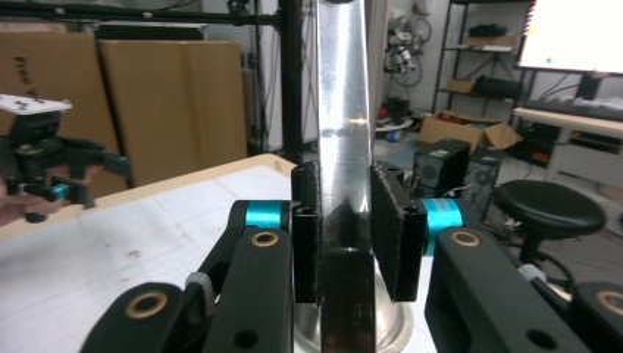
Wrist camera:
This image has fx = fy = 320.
> the depth at the spot at (x=343, y=147)?
The spot at (x=343, y=147) appears at a camera distance of 0.3ft.
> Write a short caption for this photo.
Gripper holding a shiny metal object over a white table
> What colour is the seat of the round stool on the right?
Black
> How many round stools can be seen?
One
